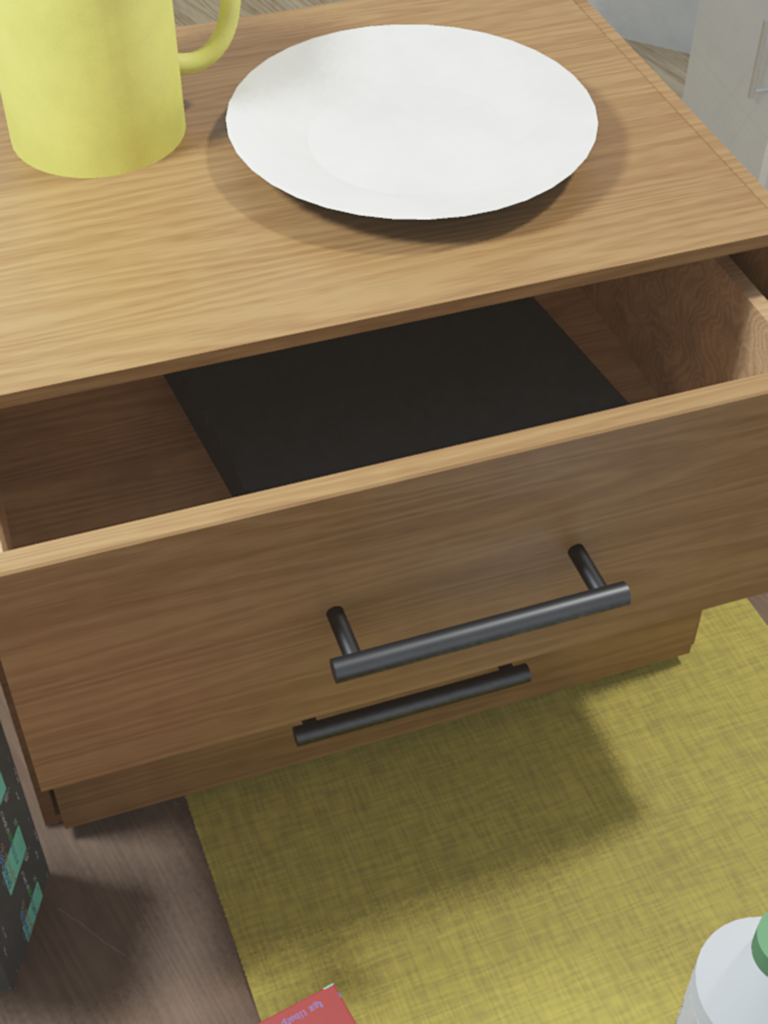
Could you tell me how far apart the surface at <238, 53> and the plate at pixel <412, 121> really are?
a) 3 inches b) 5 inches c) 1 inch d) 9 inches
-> b
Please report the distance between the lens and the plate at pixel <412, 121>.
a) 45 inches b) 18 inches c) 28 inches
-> c
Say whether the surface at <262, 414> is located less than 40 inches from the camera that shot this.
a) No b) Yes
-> b
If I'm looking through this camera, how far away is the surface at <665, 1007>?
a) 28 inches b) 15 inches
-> a
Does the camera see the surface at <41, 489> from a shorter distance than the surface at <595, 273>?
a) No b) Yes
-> a
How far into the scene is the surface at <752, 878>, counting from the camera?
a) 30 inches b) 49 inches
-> a
